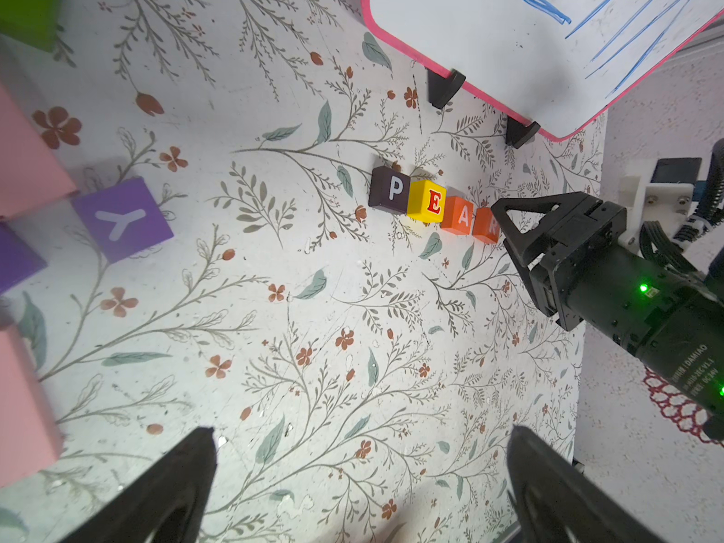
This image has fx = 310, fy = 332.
Comparing the block at (462, 219) and the point at (295, 32), the smaller distance from the camera belongs to the point at (295, 32).
The point at (407, 482) is at a depth of 31 cm.
From the viewpoint of this photo, the point at (236, 471) is 21 cm away.
The photo places the point at (62, 79) at a depth of 14 cm.
The vector from the point at (243, 409) to the point at (62, 79) has a length of 19 cm.
The distance between the lens and the point at (679, 446) is 56 cm.
Measured point to point, the point at (236, 471) and the block at (462, 219) are 27 cm apart.
The range from the camera to the point at (551, 338) is 50 cm.
